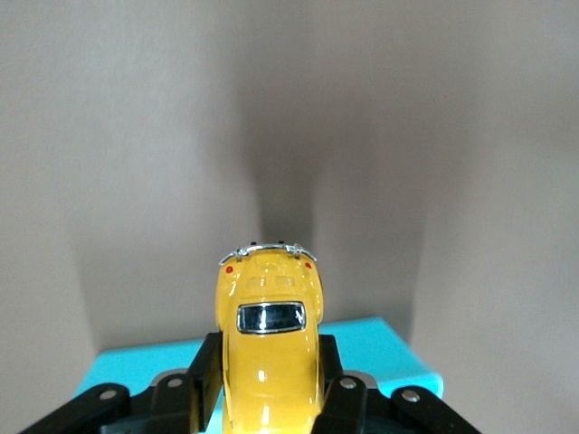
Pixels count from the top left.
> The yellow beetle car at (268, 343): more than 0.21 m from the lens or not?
No.
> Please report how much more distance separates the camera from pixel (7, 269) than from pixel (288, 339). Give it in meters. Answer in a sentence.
Pixel (7, 269) sits 0.158 m further back.
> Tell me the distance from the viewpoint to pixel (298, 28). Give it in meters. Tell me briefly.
0.273 m or so.
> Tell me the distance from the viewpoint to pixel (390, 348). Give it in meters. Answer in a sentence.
Its depth is about 0.331 m.
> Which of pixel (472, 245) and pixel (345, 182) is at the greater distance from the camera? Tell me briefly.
Pixel (472, 245).
